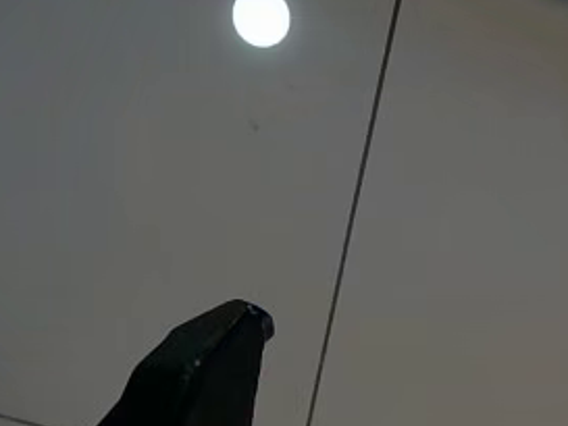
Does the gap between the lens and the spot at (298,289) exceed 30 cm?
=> Yes.
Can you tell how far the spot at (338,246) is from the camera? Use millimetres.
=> Close to 635 mm.
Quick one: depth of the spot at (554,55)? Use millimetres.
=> Somewhere near 540 mm.
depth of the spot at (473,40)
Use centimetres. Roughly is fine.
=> Depth: 55 cm.
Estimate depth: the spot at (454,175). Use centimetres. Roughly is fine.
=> Depth: 59 cm.
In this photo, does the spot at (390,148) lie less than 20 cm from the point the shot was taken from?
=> No.
